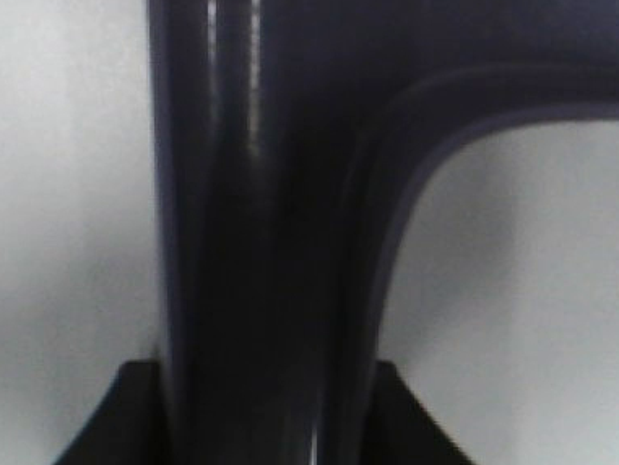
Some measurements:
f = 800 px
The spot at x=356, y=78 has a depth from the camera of 11 cm.
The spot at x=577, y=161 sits 12 cm from the camera.
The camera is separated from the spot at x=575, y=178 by 12 cm.
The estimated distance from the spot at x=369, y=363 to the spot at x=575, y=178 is 4 cm.
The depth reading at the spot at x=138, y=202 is 11 cm.
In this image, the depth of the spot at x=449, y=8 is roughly 11 cm.
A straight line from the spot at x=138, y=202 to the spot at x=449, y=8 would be 5 cm long.
